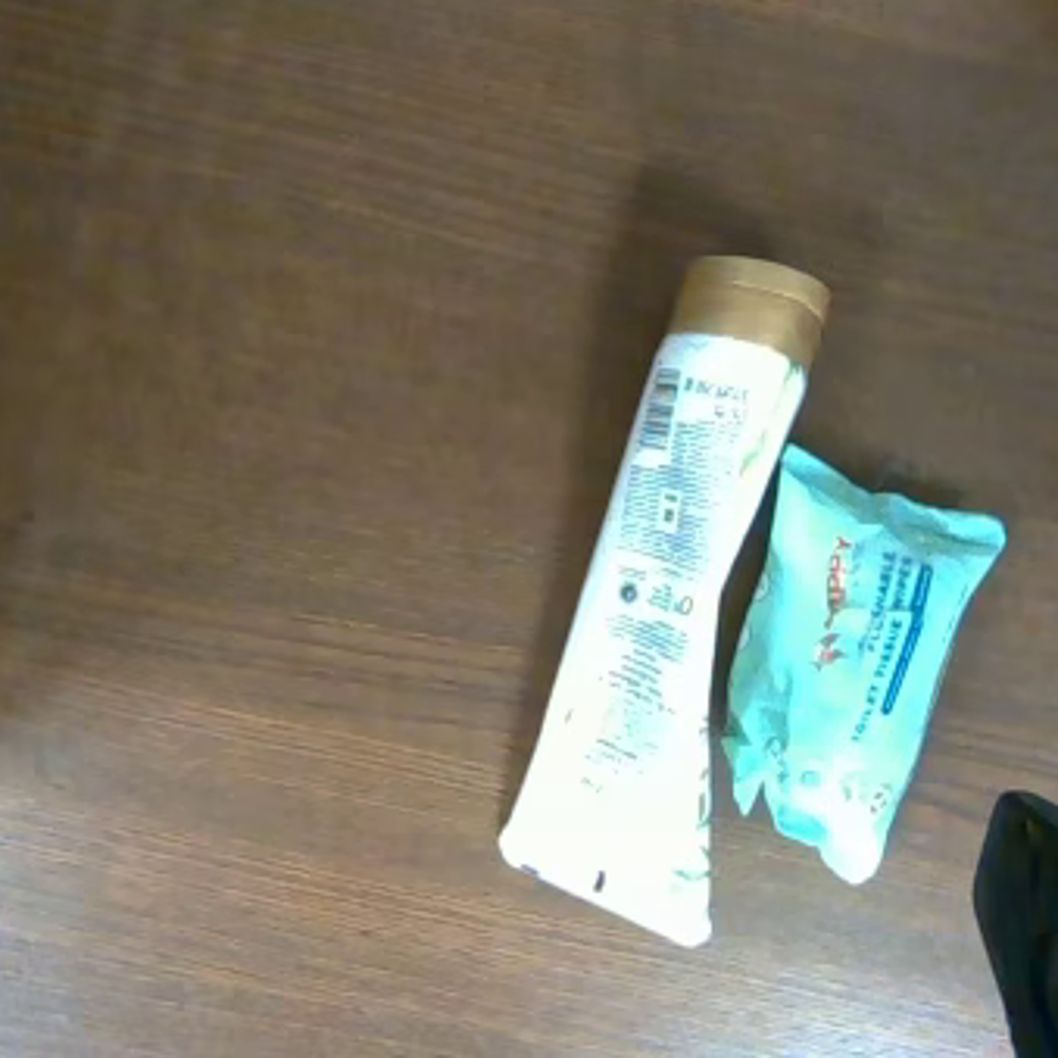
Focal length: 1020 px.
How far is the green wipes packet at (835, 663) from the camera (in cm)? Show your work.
Physical size ≈ 11.5 cm
Opposite edges: (777, 825), (896, 496)
Size in pixels = √((896 − 777)² + (825 − 496)²) = 350 px
Depth = focal length × physical size ÷ size in pixels = 1020 × 11.5 ÷ 350 = 33.5 cm
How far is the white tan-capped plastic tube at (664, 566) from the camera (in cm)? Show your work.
Physical size ≈ 21.1 cm
Opposite edges: (601, 906), (722, 259)
Size in pixels = √((722 − 601)² + (906 − 259)²) = 658 px
Depth = focal length × physical size ÷ size in pixels = 1020 × 21.1 ÷ 658 = 32.7 cm
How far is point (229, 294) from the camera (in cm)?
35.5
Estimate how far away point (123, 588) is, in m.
0.353
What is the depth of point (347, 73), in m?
0.357
